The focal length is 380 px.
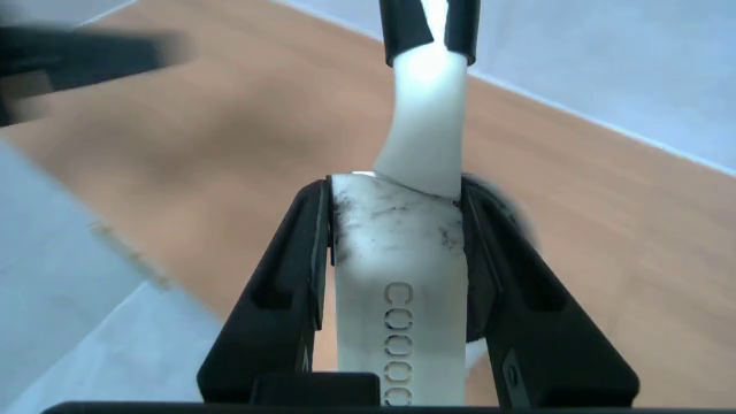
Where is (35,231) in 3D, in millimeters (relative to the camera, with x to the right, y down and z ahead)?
(-803, 59, 908)

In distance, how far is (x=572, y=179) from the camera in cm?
58.9

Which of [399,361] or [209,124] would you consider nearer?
[399,361]

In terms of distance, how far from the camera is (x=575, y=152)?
62.3 centimetres

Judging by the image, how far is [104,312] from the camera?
1200 millimetres

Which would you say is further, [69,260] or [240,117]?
[69,260]

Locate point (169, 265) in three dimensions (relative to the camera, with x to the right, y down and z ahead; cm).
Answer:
(-25.7, 7.6, 49.1)

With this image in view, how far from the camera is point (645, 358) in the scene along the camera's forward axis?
0.422 meters

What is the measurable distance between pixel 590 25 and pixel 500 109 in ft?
0.614

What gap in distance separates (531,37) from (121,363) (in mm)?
1457

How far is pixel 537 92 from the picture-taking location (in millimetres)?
654

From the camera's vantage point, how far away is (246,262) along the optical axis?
49.3cm

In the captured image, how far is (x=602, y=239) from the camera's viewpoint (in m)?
0.520

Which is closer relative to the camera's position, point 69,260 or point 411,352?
point 411,352

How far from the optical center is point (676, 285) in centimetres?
47.9

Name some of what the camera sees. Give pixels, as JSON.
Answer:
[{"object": "white utensil", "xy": [424, 115]}]

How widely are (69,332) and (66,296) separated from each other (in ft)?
0.517

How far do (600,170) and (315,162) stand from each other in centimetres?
46.0
